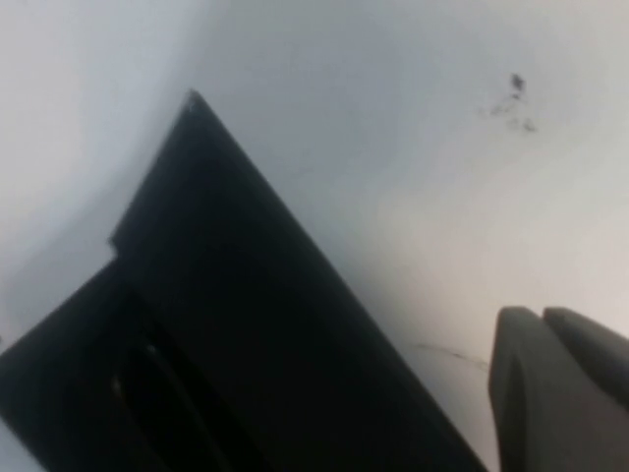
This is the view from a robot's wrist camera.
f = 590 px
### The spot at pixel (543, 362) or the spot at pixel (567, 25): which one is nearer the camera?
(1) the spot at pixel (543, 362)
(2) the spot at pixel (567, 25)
1

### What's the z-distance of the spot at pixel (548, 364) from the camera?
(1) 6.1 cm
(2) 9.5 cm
2

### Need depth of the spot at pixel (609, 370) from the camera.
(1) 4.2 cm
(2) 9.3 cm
2

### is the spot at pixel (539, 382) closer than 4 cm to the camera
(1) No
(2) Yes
1

